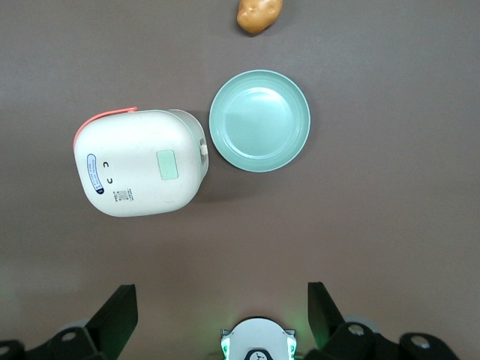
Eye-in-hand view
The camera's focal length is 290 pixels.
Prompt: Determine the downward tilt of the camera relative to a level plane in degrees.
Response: 75 deg

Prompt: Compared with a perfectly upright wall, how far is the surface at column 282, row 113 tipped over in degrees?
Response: 87 deg

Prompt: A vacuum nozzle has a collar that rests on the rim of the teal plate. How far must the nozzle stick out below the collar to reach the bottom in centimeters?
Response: 1.6 centimeters

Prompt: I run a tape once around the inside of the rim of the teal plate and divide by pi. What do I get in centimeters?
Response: 18.7 centimeters

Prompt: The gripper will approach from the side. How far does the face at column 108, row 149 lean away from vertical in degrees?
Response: 88 deg

